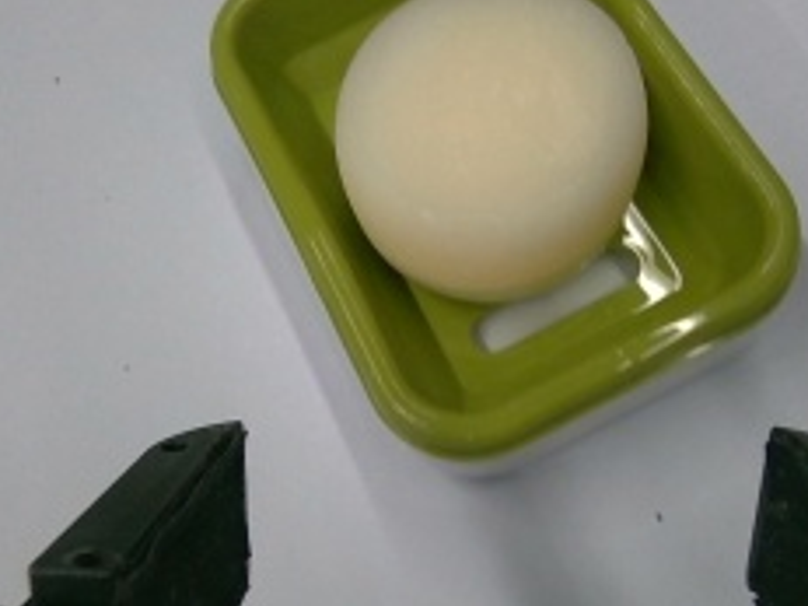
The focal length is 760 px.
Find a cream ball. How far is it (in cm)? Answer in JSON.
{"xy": [491, 124], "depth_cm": 14.9}
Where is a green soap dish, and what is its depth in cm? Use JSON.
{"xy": [484, 376], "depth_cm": 17.4}
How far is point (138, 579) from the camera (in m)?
0.066
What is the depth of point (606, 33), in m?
0.153
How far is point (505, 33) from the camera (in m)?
0.153
